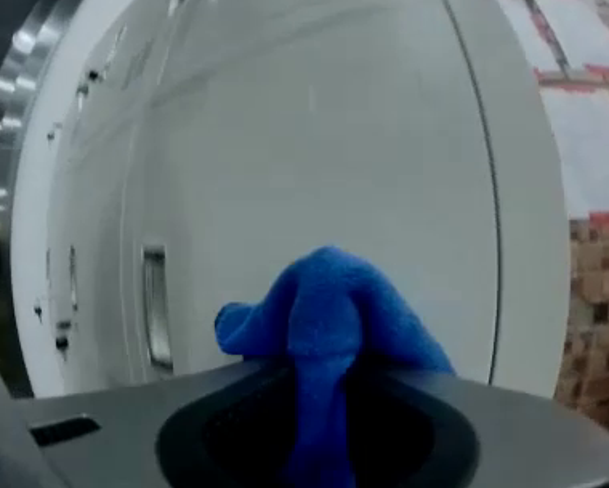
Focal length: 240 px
For the surface at (122, 140) and the surface at (499, 79), how much farther from the camera is the first (cm)? Format: JSON

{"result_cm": 15.2}

Locate a blue cloth and estimate the distance from the camera (cm). Format: JSON

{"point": [327, 302], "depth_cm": 8.7}

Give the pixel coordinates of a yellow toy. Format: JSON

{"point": null}

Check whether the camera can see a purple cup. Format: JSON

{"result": false}

